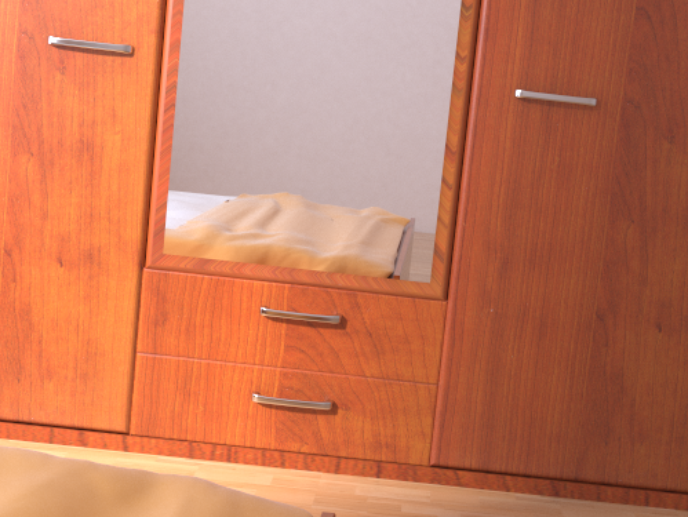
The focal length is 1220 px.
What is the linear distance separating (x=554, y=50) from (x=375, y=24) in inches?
15.6

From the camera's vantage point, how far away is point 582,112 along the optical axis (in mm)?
2645

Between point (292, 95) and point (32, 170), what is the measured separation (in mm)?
599

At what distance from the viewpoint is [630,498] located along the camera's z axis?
2.77 m

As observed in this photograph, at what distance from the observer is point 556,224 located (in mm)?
2688

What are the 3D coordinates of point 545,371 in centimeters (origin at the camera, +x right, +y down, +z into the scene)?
(45, 26, 274)

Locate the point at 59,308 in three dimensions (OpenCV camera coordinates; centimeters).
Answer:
(-63, 11, 282)

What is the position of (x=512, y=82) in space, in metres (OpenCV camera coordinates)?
(0.37, -0.39, 2.65)

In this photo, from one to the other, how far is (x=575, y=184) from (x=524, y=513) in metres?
0.73

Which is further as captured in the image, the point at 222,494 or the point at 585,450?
the point at 585,450

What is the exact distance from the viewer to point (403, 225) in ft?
8.91

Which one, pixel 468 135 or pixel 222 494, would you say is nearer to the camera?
pixel 222 494

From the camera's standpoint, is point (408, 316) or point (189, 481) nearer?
point (189, 481)

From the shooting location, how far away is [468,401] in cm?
277

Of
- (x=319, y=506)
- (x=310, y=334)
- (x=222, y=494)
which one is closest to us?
(x=222, y=494)

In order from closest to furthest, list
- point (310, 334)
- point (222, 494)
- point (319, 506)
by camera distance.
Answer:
1. point (222, 494)
2. point (319, 506)
3. point (310, 334)

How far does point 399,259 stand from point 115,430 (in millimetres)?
757

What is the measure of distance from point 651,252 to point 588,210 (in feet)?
0.57

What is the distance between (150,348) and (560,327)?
3.03 feet

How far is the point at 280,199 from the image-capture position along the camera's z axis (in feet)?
8.95

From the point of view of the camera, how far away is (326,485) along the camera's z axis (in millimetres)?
2741

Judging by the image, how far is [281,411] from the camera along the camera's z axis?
282 centimetres

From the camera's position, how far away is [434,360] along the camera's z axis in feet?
9.08
